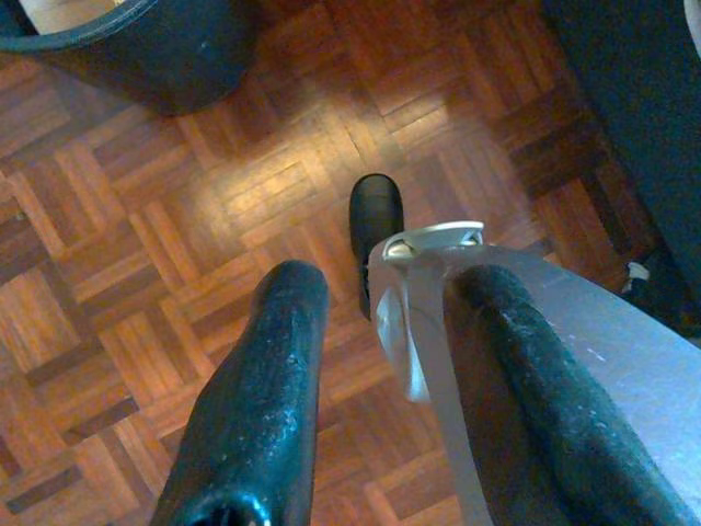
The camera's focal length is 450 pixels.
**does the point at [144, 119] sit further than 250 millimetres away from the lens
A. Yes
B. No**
A

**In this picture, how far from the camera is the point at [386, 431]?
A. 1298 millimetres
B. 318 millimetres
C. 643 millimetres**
C

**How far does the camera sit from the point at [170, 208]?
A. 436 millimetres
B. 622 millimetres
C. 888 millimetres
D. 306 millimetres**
B

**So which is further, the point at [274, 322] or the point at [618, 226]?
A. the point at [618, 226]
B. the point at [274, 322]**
A

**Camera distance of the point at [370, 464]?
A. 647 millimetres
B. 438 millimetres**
A

